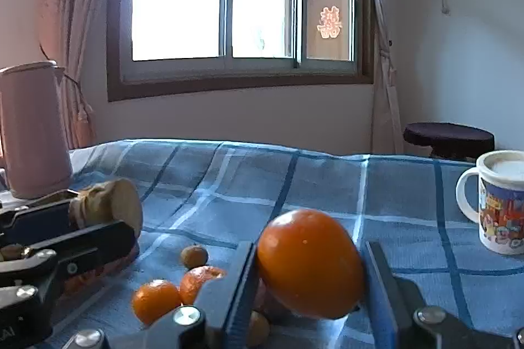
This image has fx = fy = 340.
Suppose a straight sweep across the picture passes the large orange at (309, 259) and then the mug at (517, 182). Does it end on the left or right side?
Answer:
Right.
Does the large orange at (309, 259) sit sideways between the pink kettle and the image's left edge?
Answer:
No.
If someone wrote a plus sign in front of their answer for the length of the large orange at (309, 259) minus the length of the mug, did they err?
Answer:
Yes.
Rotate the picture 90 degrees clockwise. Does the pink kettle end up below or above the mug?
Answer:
Above.
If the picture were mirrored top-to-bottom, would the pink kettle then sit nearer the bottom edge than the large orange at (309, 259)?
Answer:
Yes.
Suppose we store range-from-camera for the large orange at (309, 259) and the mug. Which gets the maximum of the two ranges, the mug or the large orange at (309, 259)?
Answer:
The mug.
